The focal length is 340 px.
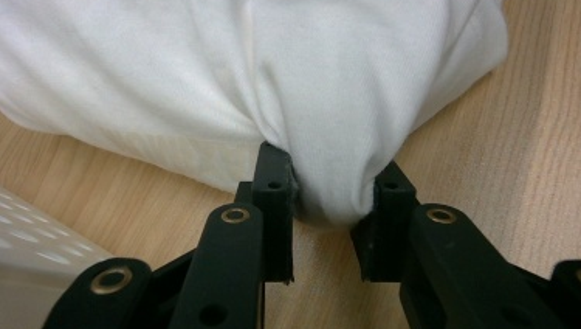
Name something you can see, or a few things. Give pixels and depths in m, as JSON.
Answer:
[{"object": "cloth", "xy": [273, 70], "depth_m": 0.084}]

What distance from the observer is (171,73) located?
3.88 inches

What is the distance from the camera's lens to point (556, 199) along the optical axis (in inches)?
4.08

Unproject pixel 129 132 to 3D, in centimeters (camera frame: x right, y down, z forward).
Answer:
(-5.4, -1.1, 11.2)

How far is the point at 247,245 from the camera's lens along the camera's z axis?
6.3 cm

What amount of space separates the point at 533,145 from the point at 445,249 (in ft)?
0.251

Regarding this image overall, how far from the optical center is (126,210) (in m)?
0.154

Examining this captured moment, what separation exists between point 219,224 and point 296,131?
0.030 meters

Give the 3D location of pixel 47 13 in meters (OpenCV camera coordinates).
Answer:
(-0.077, -0.048, 0.105)

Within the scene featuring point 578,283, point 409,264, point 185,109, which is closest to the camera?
point 578,283

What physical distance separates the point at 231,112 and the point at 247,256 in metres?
0.048

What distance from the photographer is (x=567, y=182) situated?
10.4 cm

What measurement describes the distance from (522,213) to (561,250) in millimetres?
14

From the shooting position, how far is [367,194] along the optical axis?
83 millimetres

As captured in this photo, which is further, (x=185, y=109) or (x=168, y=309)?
(x=185, y=109)

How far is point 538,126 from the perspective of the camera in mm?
114

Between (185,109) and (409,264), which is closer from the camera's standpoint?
(409,264)

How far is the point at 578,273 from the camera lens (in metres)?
0.058
